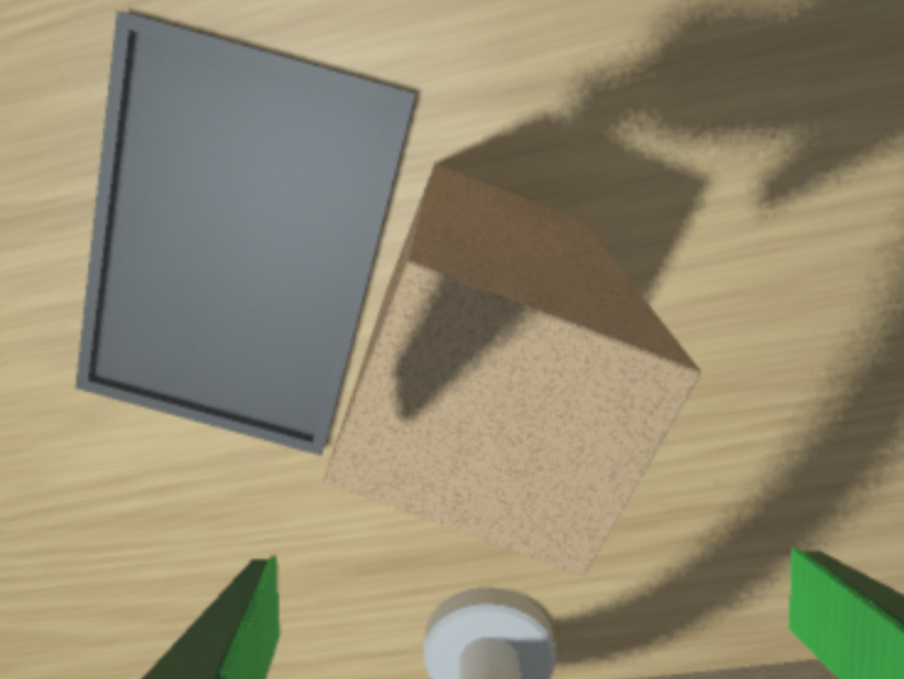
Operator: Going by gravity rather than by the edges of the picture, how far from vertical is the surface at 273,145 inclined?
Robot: 90 degrees
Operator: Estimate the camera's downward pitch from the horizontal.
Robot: 69 degrees
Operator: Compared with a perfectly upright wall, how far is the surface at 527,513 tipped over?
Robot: 90 degrees
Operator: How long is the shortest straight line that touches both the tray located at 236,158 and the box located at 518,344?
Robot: 1.2 cm
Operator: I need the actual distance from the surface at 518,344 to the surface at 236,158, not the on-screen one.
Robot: 25.7 cm
